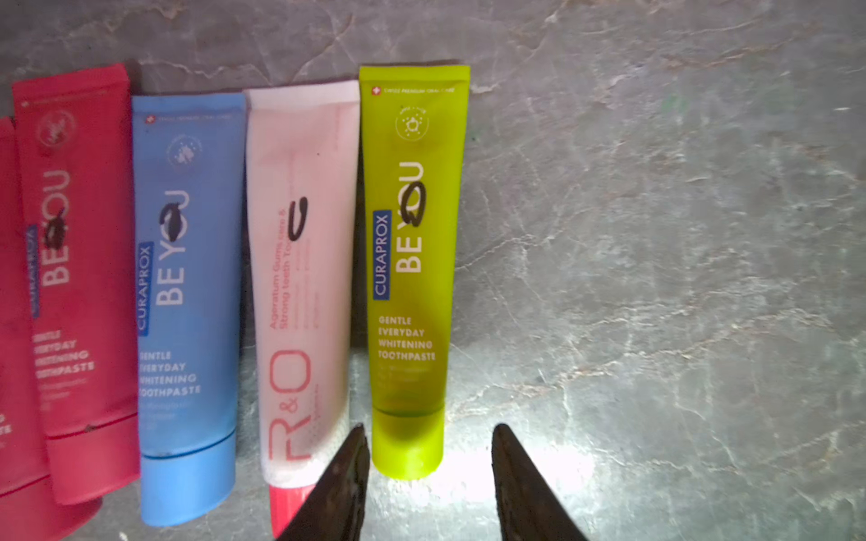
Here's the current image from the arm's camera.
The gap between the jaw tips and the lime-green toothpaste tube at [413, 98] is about 12cm.
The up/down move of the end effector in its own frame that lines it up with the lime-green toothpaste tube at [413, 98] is 9cm up.
